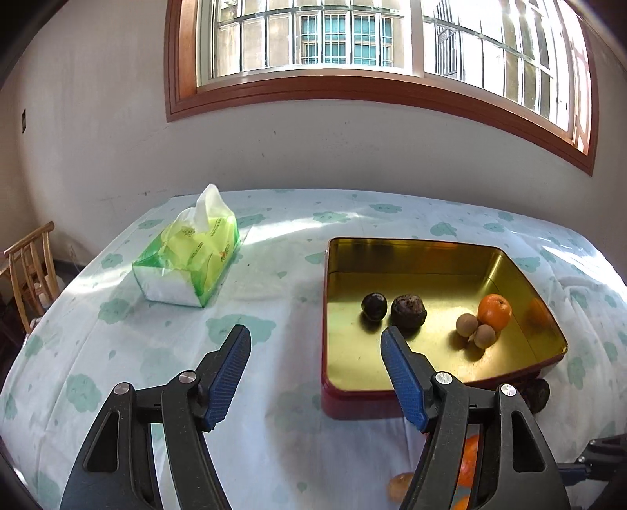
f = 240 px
Comparing how far the spot at pixel (253, 193) and the spot at pixel (403, 339) are from the camera, the nearer is the spot at pixel (403, 339).
Looking through the camera, the spot at pixel (120, 353) is about one hundred eighty-one millimetres away.
The spot at pixel (461, 111) appears at a camera distance of four hundred forty-seven millimetres.
Comparing the spot at pixel (452, 112) and the spot at pixel (129, 159), the more distant object is the spot at pixel (129, 159).
The spot at pixel (452, 112) lies at a distance from the spot at pixel (253, 193) of about five hundred forty-eight millimetres.
As the crow flies, the spot at pixel (479, 197) to the spot at pixel (129, 159) is one thousand two hundred seventeen millimetres.
